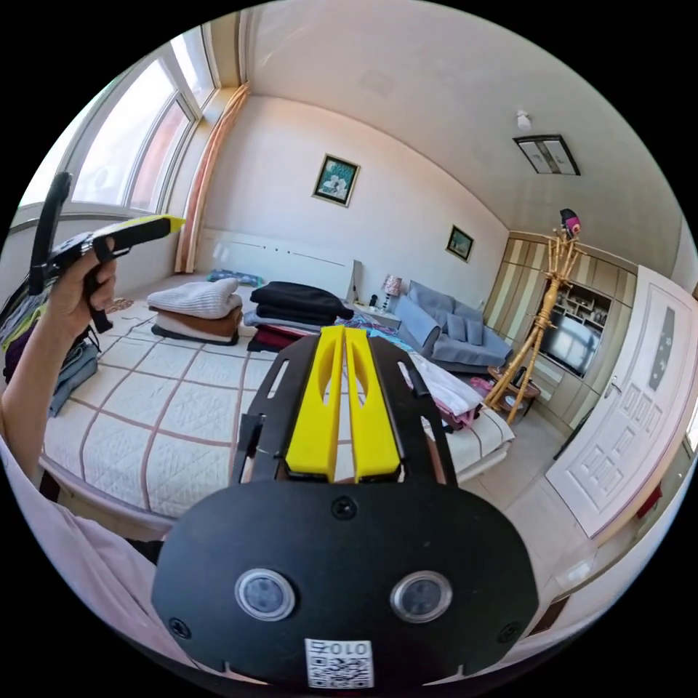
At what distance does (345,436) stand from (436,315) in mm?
2295

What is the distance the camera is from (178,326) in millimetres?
540

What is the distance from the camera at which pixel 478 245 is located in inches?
93.00

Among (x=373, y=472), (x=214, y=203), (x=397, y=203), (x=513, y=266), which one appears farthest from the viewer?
(x=513, y=266)

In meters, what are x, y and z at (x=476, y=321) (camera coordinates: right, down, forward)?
(1.902, -0.549, 2.705)

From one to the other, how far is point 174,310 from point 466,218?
10.416 ft

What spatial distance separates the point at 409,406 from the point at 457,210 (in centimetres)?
306.7

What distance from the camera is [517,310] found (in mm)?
2491

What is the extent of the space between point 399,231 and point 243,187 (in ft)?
5.42

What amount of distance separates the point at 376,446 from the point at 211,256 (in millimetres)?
2156

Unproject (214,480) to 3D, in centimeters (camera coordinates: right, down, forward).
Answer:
(-21.1, 19.1, 24.6)

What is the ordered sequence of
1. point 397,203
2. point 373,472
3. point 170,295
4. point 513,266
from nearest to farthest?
point 373,472 < point 170,295 < point 397,203 < point 513,266

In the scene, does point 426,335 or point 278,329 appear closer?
point 278,329

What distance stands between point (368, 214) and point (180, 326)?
6.595ft

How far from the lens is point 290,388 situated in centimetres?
8.1

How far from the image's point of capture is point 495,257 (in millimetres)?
2545

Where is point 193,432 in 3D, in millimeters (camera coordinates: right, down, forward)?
(-286, 136, 294)

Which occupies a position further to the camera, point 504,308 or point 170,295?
point 504,308

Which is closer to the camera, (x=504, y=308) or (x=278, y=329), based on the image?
(x=278, y=329)

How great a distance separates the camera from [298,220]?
5.383ft

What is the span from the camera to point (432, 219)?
201.0 cm

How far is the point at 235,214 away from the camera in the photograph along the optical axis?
141.7 cm

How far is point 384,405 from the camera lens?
78mm
